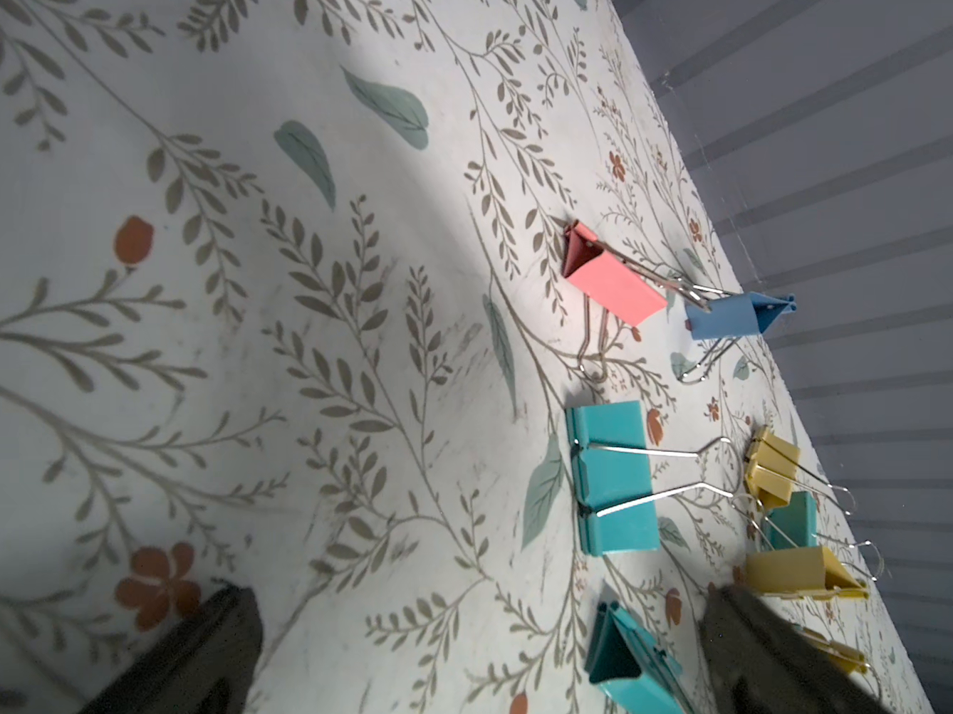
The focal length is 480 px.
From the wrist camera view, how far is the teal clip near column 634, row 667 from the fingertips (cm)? roughly 10.4cm
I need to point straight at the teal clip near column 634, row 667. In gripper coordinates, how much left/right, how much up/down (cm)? 5.5cm to the right / 8.0cm down
